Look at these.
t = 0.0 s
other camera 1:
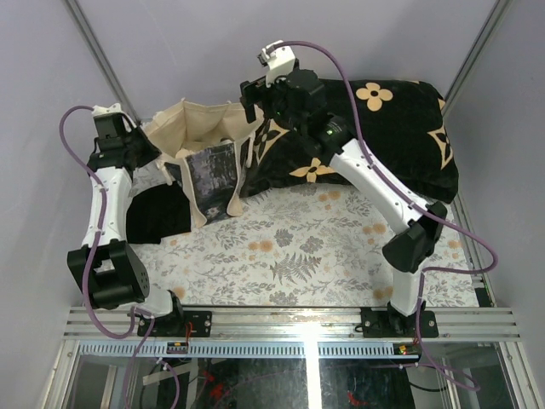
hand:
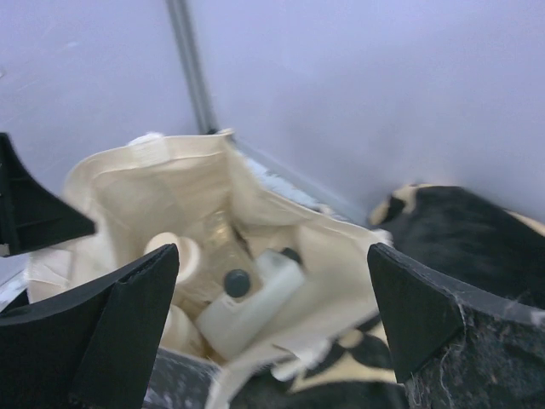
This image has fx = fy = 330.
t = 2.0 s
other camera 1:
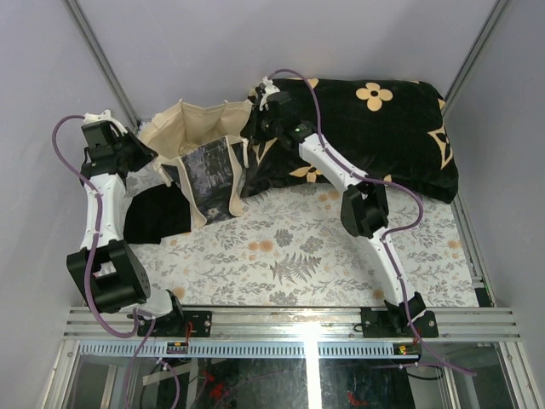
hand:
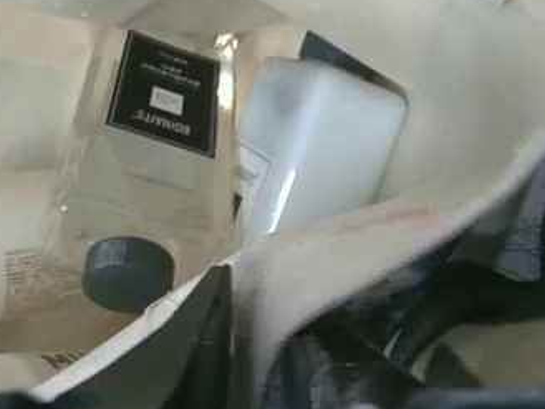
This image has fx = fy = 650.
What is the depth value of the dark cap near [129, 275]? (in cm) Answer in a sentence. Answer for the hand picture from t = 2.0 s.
In camera coordinates, the dark cap near [129, 275] has a depth of 25.8 cm.

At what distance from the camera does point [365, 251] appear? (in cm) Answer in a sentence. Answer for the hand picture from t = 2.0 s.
The scene depth at point [365, 251] is 12.2 cm.

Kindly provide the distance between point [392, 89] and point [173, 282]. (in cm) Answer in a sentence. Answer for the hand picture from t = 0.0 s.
The vector from point [392, 89] to point [173, 282] has a length of 38.7 cm.

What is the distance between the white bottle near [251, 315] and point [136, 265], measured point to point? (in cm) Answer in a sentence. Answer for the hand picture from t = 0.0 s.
The segment joining the white bottle near [251, 315] and point [136, 265] has a length of 35.1 cm.

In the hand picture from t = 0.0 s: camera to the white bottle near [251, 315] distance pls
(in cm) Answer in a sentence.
Looking through the camera, the white bottle near [251, 315] is about 44.3 cm away.

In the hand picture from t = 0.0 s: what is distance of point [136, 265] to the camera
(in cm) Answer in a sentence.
The photo places point [136, 265] at a depth of 11.5 cm.

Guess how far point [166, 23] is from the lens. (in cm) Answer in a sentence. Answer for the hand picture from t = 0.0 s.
Along the camera's viewing axis, point [166, 23] is 59.0 cm out.

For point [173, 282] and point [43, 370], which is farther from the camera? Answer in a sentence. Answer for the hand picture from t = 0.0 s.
Between point [173, 282] and point [43, 370], the one lying at greater depth is point [173, 282].

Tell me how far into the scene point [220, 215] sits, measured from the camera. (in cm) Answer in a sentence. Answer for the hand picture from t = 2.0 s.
Measured from the camera, point [220, 215] is 28.9 cm away.

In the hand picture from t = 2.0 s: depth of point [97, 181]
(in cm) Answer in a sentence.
Point [97, 181] sits 27.4 cm from the camera.

